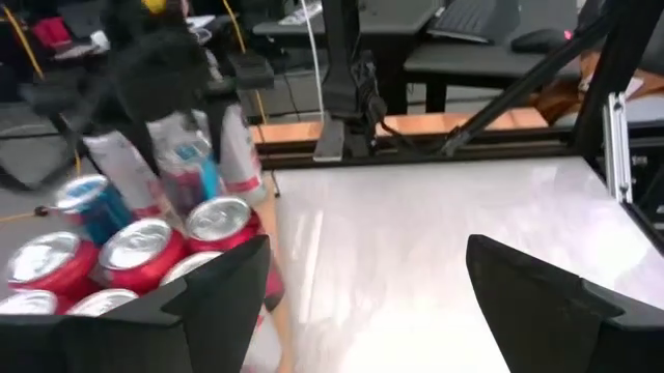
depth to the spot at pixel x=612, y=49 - 43.5 centimeters
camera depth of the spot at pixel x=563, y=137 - 56.1 centimeters
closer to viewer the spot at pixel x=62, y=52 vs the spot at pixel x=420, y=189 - the spot at pixel x=420, y=189
